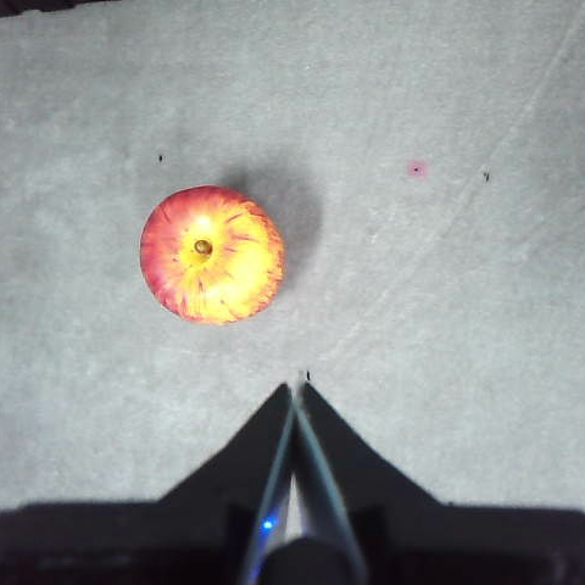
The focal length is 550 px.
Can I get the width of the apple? 3.0 inches
